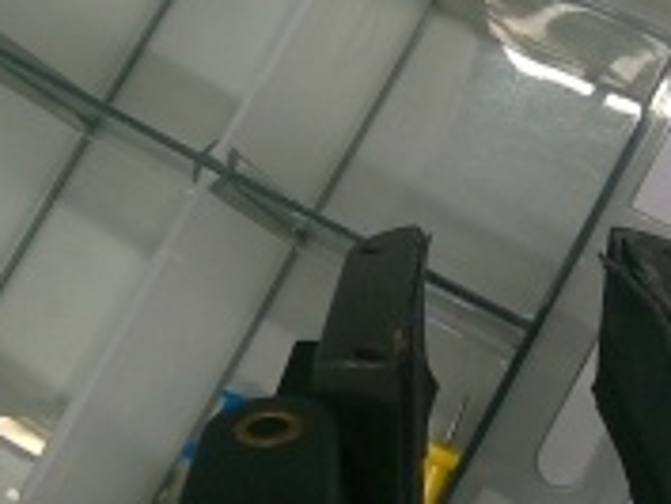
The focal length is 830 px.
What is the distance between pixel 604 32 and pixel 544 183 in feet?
0.100

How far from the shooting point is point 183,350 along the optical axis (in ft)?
0.434

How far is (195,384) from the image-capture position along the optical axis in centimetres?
14.3

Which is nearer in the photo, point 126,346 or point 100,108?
point 126,346

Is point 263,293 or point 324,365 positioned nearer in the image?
point 324,365

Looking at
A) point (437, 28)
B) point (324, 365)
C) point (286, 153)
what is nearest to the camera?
point (324, 365)

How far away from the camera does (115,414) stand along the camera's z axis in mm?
123

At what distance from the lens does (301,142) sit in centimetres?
13.3

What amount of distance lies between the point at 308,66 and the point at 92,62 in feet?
0.181

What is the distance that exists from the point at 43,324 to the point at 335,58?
0.250ft

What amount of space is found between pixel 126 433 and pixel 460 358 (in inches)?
2.16

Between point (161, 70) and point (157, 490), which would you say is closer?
point (157, 490)

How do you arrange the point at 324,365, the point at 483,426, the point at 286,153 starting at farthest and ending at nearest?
the point at 286,153 > the point at 483,426 > the point at 324,365

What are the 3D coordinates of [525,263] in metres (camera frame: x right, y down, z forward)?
(0.033, 0.002, 0.141)

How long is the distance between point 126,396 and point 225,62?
2.77 inches

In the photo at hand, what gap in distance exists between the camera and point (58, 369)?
160 mm

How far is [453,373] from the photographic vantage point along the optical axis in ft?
0.462

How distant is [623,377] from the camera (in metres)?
0.085

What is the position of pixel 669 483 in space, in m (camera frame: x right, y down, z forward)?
(0.031, 0.022, 0.073)

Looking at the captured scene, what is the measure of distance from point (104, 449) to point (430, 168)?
71 mm

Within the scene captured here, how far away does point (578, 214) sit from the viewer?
14.0 centimetres

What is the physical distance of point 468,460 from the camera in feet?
0.311

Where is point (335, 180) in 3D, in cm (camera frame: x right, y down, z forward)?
(0.1, -1.3, 15.2)
